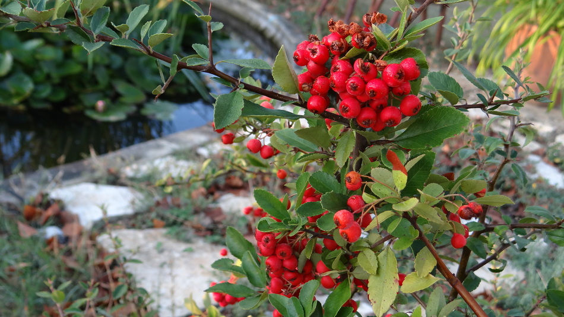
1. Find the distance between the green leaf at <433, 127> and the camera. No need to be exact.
~23 cm
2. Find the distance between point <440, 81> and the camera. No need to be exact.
~26 cm
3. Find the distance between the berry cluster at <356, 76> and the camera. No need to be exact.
~22 cm
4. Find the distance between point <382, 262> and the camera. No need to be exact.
~24 cm
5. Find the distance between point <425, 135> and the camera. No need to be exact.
~23 cm
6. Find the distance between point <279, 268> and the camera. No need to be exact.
~27 cm
